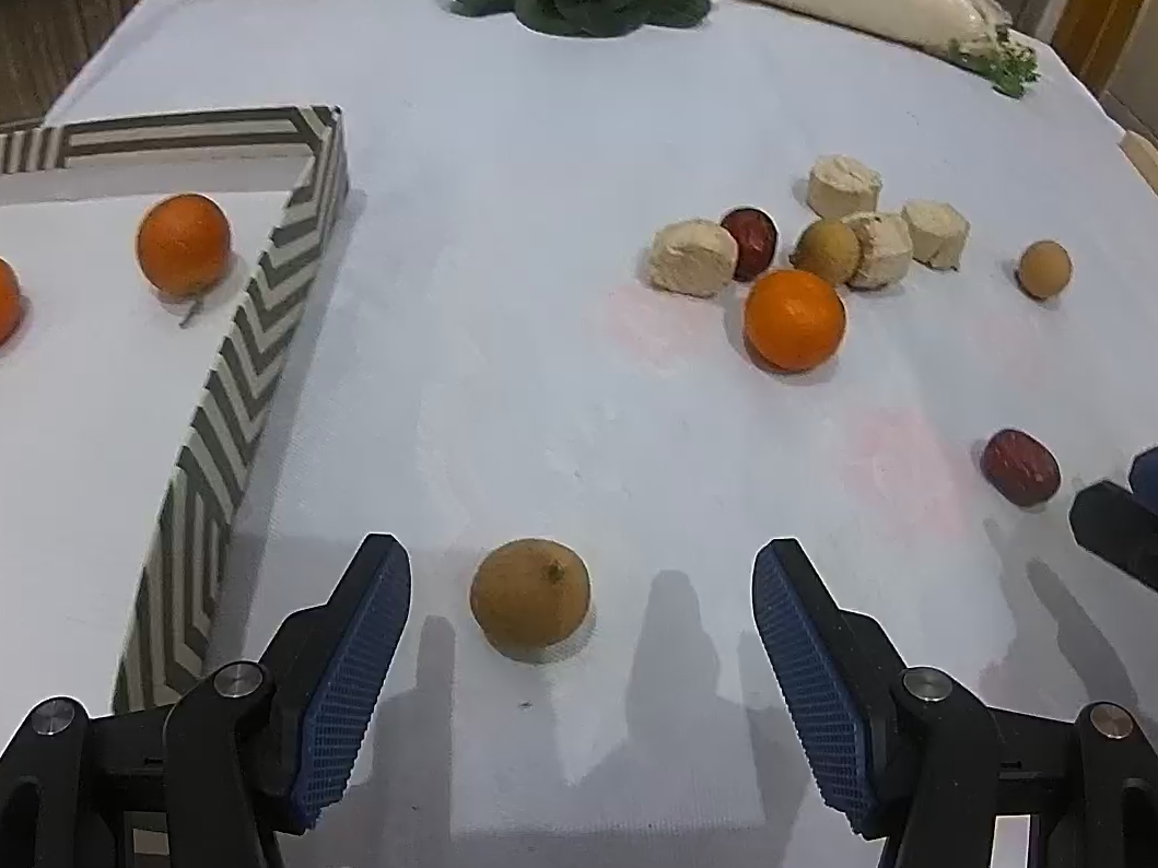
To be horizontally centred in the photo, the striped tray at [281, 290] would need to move right.
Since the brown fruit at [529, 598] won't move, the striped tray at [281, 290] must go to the right in the image to meet it.
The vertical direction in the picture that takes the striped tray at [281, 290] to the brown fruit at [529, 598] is down.
